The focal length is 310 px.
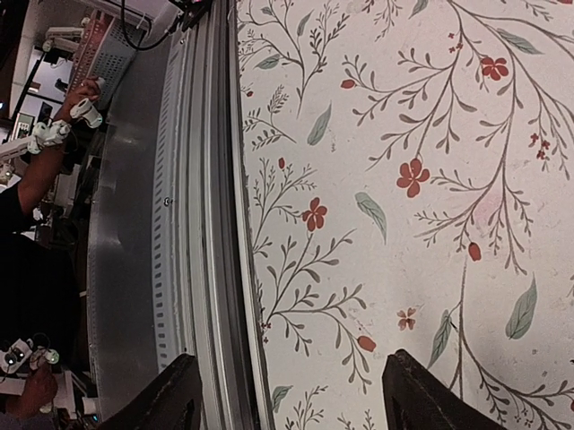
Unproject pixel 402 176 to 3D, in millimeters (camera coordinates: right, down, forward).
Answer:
(58, -18, 147)

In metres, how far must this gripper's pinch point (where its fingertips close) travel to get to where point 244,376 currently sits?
0.149

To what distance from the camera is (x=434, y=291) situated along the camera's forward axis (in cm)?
12.6

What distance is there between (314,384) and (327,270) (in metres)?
0.069

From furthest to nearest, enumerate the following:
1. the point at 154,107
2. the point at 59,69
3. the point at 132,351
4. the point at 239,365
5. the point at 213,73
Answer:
the point at 59,69 > the point at 154,107 > the point at 132,351 > the point at 213,73 > the point at 239,365

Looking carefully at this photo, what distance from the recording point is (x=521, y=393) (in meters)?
0.087

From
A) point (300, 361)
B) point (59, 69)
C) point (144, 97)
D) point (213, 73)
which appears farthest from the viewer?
point (59, 69)

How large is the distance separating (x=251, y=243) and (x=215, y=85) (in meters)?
0.194

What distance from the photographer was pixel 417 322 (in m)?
0.128

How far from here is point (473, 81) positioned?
126mm

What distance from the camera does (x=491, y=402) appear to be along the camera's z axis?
9.5cm

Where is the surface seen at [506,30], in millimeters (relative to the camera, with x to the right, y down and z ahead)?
(115, -96, 113)

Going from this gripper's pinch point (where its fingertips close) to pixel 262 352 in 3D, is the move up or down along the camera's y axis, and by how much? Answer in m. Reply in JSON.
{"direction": "down", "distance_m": 0.042}

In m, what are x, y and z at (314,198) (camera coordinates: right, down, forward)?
(0.016, -0.009, 0.184)

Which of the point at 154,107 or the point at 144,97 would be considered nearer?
the point at 154,107

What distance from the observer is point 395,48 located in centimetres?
16.0

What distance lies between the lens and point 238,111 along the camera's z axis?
0.261 m

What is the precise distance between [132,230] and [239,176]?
0.241 m

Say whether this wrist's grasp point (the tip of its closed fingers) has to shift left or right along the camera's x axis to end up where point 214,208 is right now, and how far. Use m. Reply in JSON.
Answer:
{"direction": "left", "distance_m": 0.066}

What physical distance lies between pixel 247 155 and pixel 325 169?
0.080 m

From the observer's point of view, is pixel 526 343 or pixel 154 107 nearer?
pixel 526 343

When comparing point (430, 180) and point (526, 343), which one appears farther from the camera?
point (430, 180)

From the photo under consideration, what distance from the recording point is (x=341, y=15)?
0.195m

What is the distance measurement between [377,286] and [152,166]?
0.341 meters

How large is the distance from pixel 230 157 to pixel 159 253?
0.135 m

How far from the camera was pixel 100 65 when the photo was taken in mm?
649

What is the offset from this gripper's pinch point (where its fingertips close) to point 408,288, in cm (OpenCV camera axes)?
(5.6, -1.6, 4.2)
